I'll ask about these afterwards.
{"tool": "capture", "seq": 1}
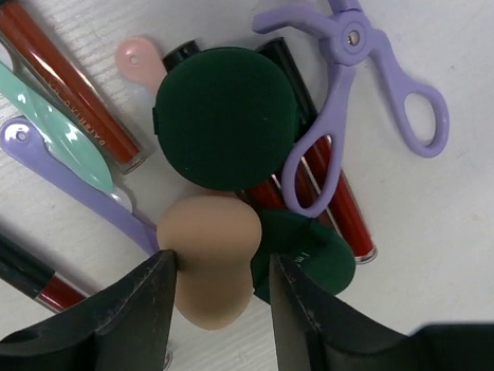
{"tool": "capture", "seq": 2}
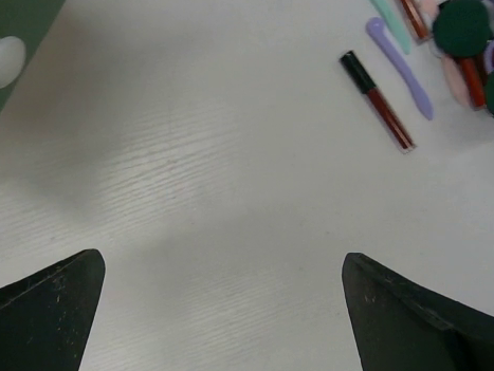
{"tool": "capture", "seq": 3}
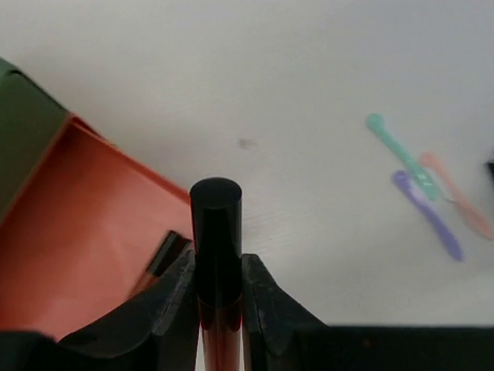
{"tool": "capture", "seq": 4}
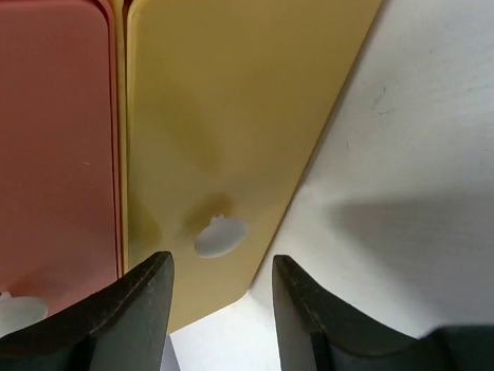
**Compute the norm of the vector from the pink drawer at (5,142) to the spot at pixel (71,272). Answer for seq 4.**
Measured in 3D, the distance from the pink drawer at (5,142) to the spot at pixel (71,272) is 5.4 centimetres.

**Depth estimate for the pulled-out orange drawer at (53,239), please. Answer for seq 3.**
The pulled-out orange drawer at (53,239) has a depth from the camera of 33.6 centimetres.

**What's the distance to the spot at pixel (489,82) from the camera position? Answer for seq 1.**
The spot at pixel (489,82) has a depth from the camera of 18.3 centimetres.

